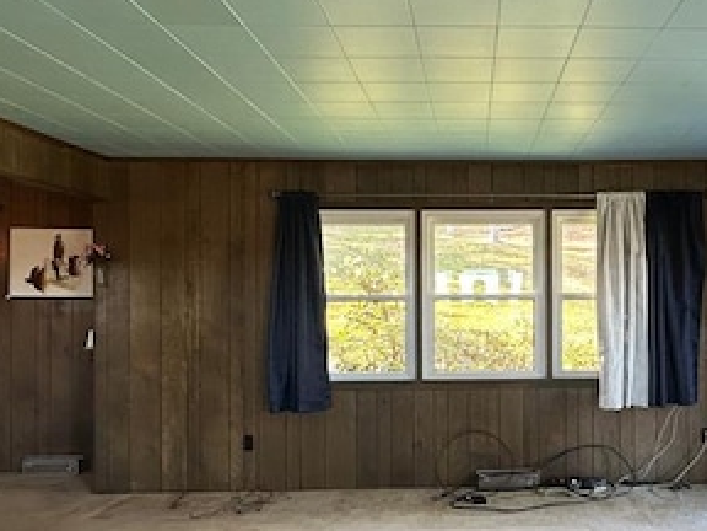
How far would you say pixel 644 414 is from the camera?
201 inches

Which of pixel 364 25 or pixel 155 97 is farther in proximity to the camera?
pixel 155 97

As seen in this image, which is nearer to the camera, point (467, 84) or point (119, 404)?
point (467, 84)

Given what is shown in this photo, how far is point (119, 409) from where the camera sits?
568 cm

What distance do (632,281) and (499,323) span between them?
3.45 ft

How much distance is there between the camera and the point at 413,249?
17.9 feet

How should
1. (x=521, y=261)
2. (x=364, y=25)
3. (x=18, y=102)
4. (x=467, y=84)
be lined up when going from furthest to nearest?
(x=521, y=261)
(x=18, y=102)
(x=467, y=84)
(x=364, y=25)

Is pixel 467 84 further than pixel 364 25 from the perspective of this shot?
Yes

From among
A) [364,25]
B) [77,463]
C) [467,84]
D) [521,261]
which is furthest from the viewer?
[77,463]

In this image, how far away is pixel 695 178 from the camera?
514cm

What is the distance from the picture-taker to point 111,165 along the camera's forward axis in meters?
5.82

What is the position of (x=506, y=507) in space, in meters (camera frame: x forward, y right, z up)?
(4.66, 1.05, -1.64)

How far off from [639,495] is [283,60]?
12.2ft

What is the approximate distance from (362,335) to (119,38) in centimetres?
295

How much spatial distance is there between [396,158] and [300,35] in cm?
249

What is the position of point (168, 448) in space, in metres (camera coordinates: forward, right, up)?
(5.62, -1.30, -1.37)

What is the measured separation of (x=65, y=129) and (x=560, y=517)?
3.94 m

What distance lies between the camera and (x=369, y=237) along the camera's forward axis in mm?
5580

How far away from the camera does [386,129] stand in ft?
14.8

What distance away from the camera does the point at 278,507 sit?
5.02 metres

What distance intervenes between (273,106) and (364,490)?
2839 mm

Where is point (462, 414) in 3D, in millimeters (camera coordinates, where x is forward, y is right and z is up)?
(5303, 851, -1128)

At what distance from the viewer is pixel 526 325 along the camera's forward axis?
17.5 ft
